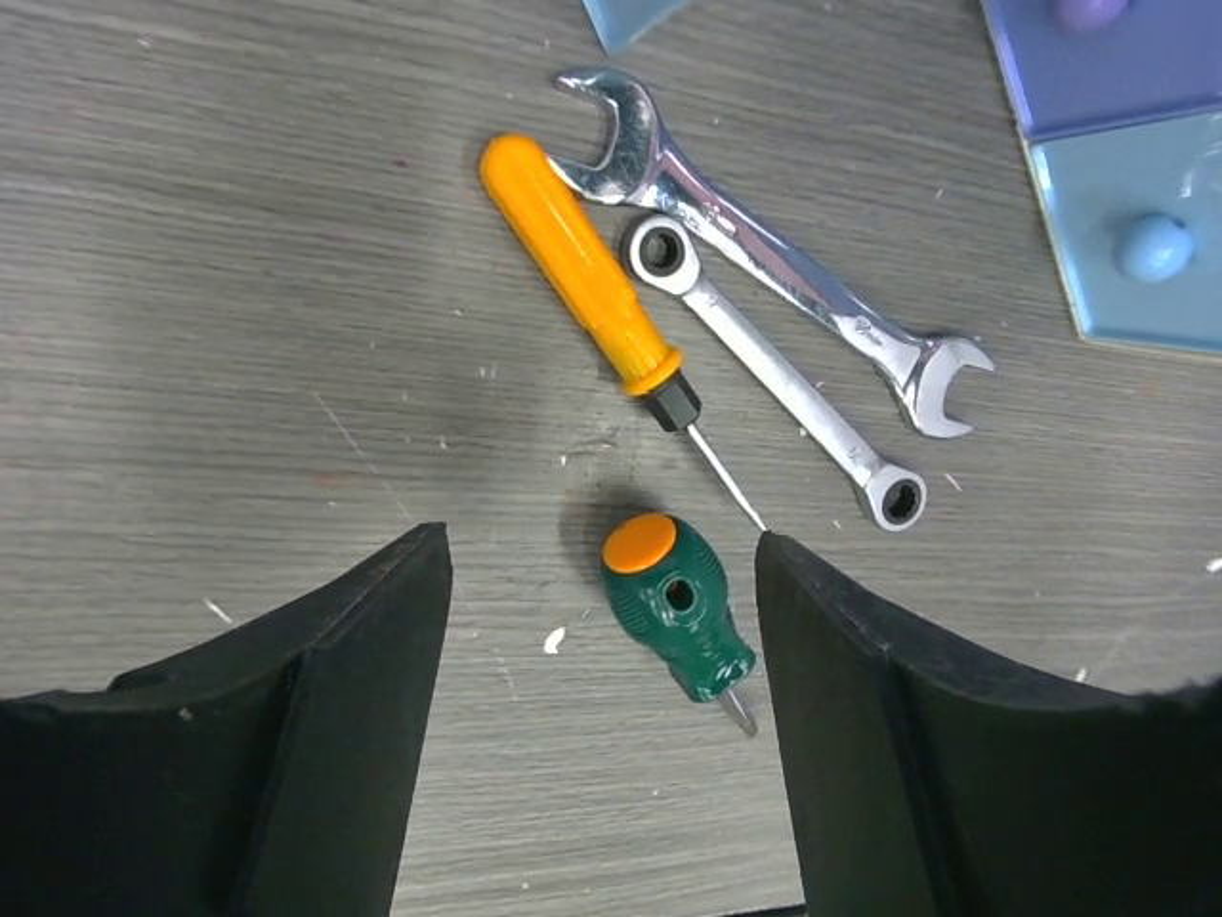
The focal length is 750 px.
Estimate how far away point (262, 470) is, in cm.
19.1
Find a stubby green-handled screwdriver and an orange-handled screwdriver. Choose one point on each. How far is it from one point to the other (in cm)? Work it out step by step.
Stubby green-handled screwdriver: pixel (663, 574), depth ≈ 19.9 cm
Orange-handled screwdriver: pixel (541, 209), depth ≈ 18.3 cm
Offset in the image plane ≈ 9.7 cm
Depth offset = 19.9 - 18.3 = 1.6 cm
Straight-line distance = √(offset in the image plane² + depth offset²) = √(9.7² + 1.6²) = 9.8 cm
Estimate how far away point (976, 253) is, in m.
0.245
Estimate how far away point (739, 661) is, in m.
0.221
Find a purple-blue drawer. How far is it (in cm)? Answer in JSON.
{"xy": [1089, 65], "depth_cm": 20.6}
